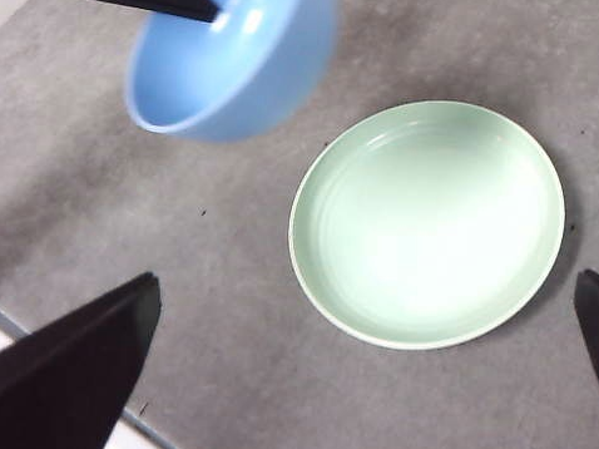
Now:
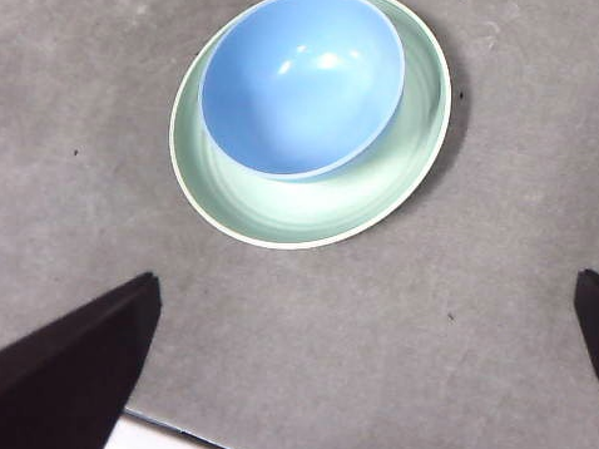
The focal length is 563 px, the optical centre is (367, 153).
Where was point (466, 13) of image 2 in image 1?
[587, 148]
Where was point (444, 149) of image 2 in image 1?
[548, 279]
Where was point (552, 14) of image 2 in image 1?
out of view
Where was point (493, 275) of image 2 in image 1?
[585, 419]
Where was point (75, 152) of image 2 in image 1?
[203, 212]
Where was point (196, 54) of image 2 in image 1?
[325, 144]
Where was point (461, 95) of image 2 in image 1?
[573, 227]
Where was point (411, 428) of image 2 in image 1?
out of view
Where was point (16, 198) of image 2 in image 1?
[145, 244]
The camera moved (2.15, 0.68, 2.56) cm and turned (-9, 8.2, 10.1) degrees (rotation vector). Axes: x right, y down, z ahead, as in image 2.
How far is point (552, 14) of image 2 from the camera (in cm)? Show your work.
Same point in image 1: out of view, so can't triangulate
Depth by eye ≈ 39.6 cm
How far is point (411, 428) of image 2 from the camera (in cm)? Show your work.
Same point in image 1: out of view, so can't triangulate
Depth by eye ≈ 31.7 cm
